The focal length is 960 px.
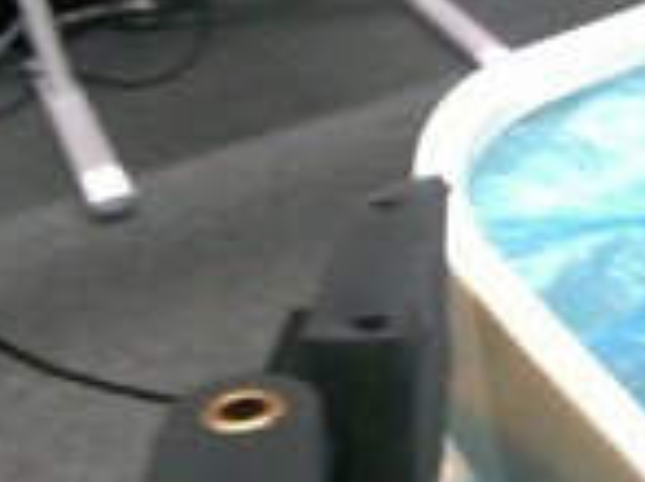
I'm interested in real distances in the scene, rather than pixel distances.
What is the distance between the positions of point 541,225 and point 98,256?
4.722 feet

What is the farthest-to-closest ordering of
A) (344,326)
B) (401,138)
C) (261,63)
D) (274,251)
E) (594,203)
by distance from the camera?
1. (261,63)
2. (401,138)
3. (274,251)
4. (594,203)
5. (344,326)

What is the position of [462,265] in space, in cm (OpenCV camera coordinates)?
(1.5, 0.3, 10.0)

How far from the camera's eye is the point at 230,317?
139.6 cm

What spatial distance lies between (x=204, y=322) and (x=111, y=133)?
511mm

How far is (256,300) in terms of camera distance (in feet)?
4.640

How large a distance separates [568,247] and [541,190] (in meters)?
0.013

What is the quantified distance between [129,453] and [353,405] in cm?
122.0

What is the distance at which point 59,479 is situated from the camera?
1.230 m

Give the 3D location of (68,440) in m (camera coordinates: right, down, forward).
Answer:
(-0.309, 0.249, 1.272)

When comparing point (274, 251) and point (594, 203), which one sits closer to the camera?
point (594, 203)

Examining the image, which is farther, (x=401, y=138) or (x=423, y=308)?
(x=401, y=138)

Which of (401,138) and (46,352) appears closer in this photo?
(46,352)

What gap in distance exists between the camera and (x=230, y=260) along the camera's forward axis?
148.2 cm

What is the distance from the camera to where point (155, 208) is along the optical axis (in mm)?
1592

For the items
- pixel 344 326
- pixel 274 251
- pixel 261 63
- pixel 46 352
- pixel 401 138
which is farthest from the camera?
pixel 261 63

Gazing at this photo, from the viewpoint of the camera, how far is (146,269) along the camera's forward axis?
58.44 inches

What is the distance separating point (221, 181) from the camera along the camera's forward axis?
5.339 feet

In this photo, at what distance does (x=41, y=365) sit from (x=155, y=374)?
15.6cm

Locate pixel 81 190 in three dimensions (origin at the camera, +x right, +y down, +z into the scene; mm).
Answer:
(-382, -84, 1641)

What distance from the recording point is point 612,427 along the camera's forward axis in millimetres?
86

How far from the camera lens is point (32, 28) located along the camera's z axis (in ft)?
5.617
